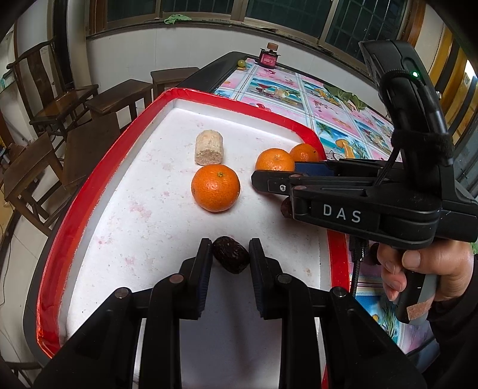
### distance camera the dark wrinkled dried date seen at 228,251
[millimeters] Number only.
116

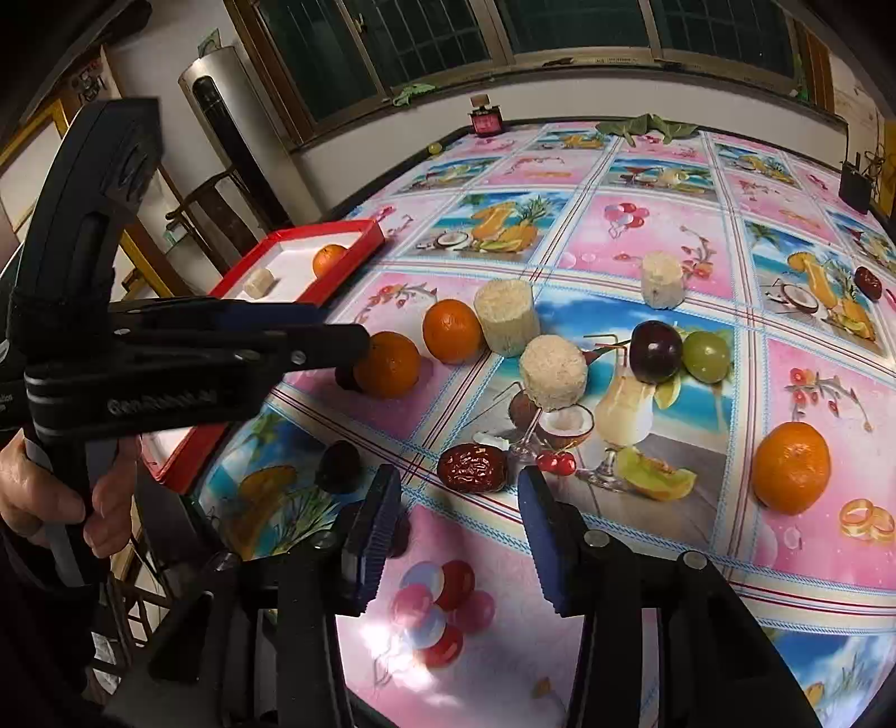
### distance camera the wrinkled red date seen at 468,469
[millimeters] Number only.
133

